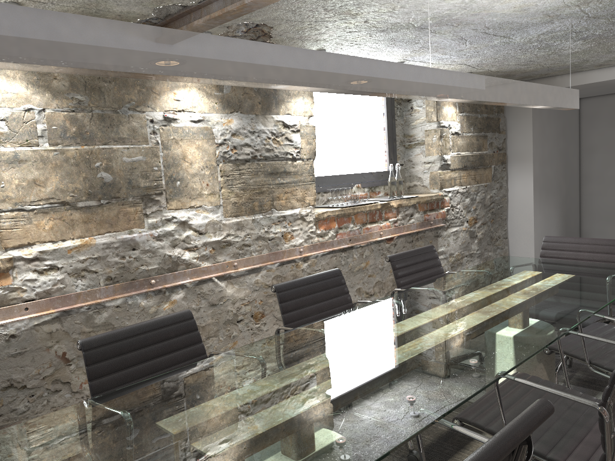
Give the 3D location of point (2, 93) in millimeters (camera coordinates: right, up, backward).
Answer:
(-1372, 615, -2398)

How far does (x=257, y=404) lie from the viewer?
155cm

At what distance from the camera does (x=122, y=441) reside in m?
1.39

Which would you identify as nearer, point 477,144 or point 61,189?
point 61,189

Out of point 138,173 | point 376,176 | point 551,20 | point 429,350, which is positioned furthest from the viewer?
point 376,176

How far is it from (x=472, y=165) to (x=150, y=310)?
362cm

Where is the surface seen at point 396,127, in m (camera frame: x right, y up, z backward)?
(0.84, 0.98, -5.04)

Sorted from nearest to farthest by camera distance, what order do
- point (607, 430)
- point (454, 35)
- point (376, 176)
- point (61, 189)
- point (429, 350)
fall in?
point (607, 430), point (429, 350), point (61, 189), point (454, 35), point (376, 176)

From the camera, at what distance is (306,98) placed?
3.71 metres

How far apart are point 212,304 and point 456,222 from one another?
2824 millimetres

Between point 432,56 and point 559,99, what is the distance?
4.18 ft

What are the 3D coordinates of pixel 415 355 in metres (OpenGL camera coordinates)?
(0.38, -0.44, -1.87)

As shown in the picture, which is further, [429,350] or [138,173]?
[138,173]

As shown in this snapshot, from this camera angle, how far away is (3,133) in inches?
94.8

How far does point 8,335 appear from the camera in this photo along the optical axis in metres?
2.45

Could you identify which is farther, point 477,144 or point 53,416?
point 477,144

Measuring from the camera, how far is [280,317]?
359 centimetres

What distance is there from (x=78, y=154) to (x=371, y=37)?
1.83 m

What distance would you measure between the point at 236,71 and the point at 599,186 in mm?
6285

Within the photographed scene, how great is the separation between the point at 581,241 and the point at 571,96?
0.90m

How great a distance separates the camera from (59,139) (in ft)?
8.46

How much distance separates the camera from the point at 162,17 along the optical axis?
103 inches

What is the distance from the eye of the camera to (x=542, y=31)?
3383 millimetres
